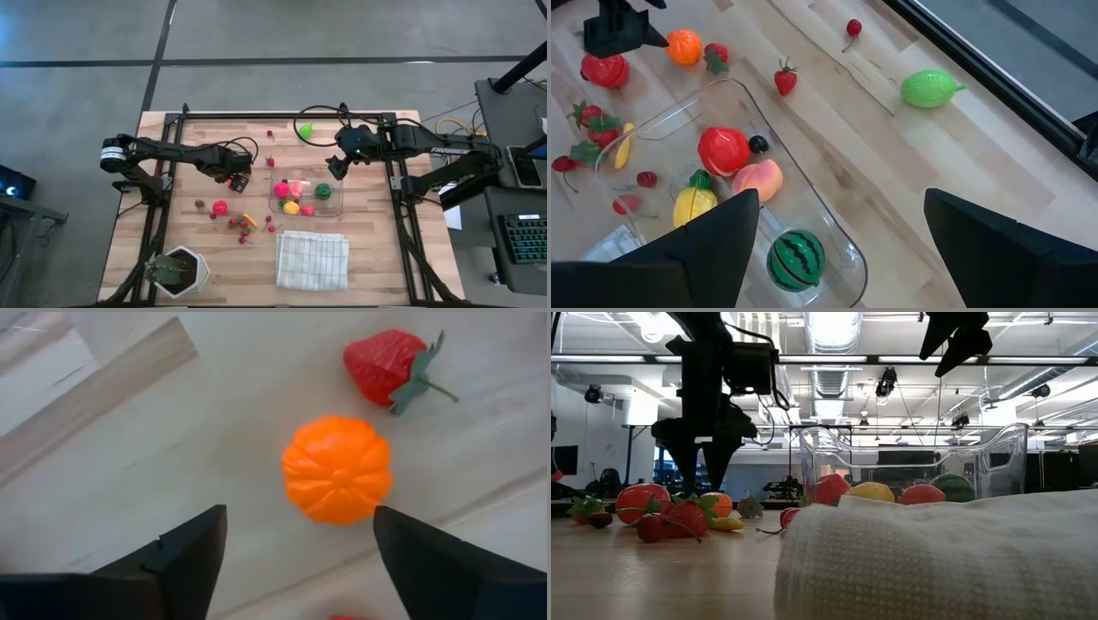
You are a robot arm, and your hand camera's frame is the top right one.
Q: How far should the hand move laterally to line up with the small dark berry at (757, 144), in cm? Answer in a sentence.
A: The TCP must translate sideways to align with the small dark berry at (757, 144), by 9.7 cm to the left.
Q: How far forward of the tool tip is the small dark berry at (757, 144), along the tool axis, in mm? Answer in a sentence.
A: The axial distance from the jaws to the small dark berry at (757, 144) is 249 mm.
